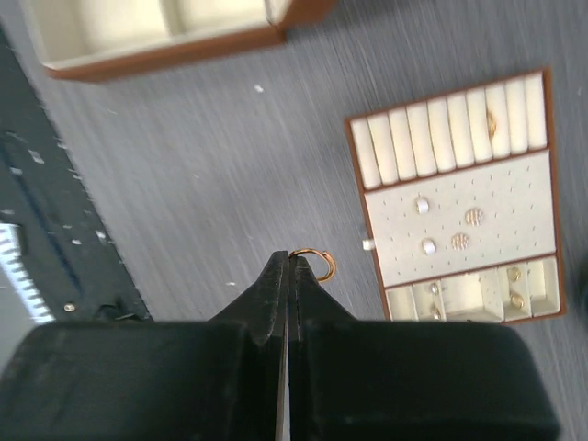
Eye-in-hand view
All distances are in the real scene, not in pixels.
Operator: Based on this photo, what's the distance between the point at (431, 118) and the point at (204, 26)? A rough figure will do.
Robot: ~20 centimetres
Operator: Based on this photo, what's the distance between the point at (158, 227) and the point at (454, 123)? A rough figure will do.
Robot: ~28 centimetres
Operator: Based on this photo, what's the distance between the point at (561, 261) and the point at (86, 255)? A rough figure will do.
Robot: ~44 centimetres
